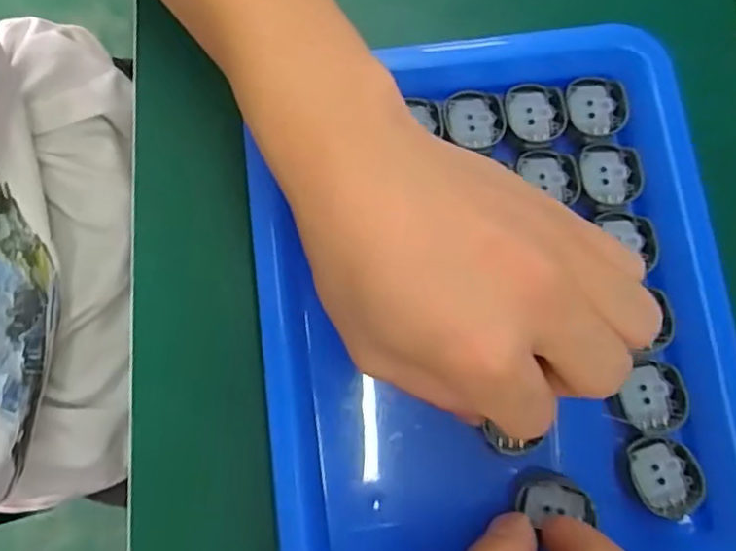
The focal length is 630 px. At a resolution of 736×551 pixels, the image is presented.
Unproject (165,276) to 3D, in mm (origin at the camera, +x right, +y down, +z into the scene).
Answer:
(-98, 0, 294)

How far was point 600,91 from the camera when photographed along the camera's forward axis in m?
0.276

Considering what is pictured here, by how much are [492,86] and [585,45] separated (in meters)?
0.040

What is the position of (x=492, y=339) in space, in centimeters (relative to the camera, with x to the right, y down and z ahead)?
(3.3, 1.7, 17.9)

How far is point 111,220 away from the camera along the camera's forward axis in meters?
0.369

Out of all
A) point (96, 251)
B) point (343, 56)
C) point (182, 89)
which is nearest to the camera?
point (343, 56)

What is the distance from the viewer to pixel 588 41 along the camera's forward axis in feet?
0.866

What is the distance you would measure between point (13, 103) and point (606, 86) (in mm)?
304

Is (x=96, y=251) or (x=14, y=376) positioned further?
(x=96, y=251)

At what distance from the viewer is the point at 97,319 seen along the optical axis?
0.370 m

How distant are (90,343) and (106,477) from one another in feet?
0.290

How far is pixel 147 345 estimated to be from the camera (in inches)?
11.80

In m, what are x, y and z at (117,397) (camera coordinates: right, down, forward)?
(-0.155, 0.075, 0.379)

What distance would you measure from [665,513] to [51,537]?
34.61 inches

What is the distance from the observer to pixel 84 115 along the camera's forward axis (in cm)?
36.6

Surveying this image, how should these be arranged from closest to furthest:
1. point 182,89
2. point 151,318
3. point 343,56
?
1. point 343,56
2. point 182,89
3. point 151,318

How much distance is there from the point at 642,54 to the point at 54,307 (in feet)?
0.999

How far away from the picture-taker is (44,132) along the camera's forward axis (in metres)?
0.353

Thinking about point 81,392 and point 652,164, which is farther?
point 81,392

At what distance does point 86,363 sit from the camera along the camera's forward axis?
1.213 ft

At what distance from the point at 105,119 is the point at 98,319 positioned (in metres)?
0.126

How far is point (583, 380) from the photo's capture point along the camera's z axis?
210 mm
